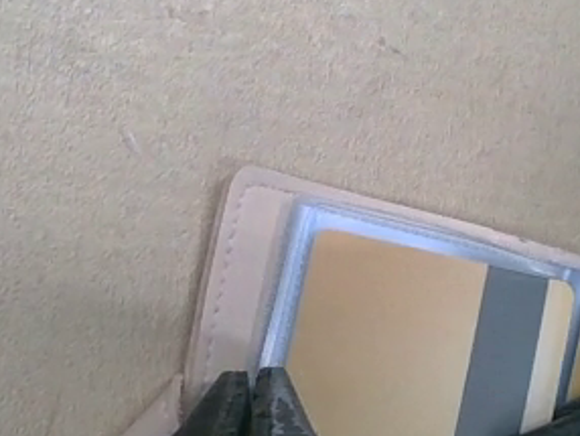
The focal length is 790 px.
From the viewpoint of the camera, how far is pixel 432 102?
0.586 ft

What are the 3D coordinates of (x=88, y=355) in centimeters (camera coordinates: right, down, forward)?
(-3.7, 2.5, 14.4)

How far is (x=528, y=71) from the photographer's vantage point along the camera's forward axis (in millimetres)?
190

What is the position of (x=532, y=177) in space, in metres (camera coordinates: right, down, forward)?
(0.058, -0.009, 0.188)

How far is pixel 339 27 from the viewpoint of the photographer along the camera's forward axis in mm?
171

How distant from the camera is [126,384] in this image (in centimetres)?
14.7

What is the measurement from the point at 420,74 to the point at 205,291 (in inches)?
2.73

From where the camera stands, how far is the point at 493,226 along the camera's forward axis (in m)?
0.18

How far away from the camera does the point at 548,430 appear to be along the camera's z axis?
15.0 cm

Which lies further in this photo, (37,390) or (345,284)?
(345,284)

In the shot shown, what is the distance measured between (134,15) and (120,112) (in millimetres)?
19

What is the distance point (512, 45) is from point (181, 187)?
0.09 metres

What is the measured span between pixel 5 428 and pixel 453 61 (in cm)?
12.2

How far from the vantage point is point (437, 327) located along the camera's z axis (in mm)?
165

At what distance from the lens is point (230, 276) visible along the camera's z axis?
156mm

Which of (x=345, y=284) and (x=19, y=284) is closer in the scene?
(x=19, y=284)

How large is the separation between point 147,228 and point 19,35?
0.04 meters

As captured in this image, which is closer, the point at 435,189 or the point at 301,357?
the point at 301,357

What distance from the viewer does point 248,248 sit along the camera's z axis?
0.517ft

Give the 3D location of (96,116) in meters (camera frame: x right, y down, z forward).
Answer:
(-0.036, -0.019, 0.148)

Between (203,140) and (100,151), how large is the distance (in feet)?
0.07
